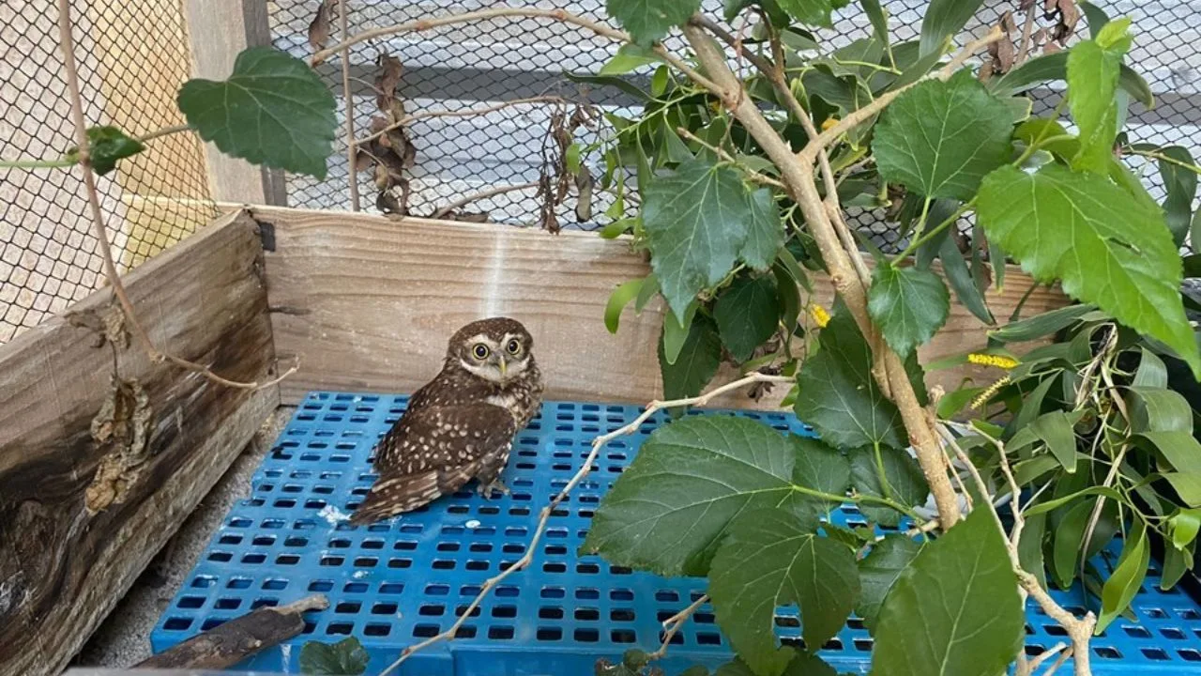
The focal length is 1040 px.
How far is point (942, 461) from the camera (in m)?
0.588
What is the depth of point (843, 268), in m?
0.573
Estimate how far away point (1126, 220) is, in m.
0.473
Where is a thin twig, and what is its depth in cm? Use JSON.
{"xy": [562, 493], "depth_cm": 63.9}
